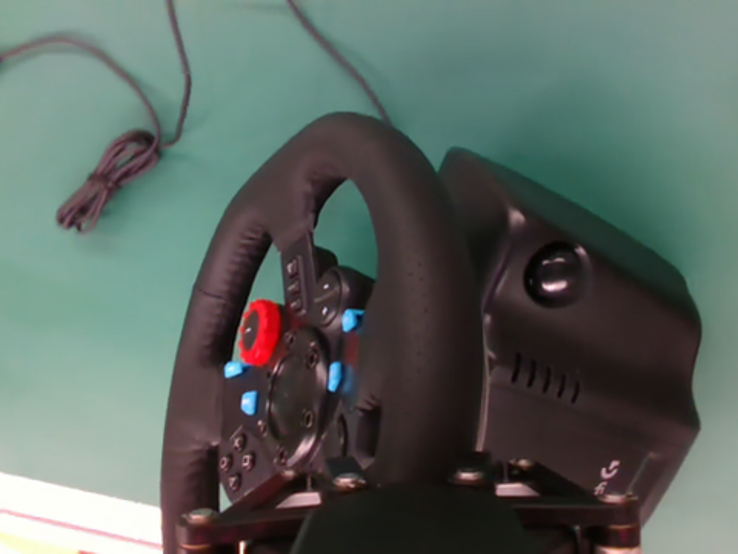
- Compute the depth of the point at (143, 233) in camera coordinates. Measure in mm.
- ~550 mm
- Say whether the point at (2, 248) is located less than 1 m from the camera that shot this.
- yes
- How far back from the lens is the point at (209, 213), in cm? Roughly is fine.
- ~53 cm
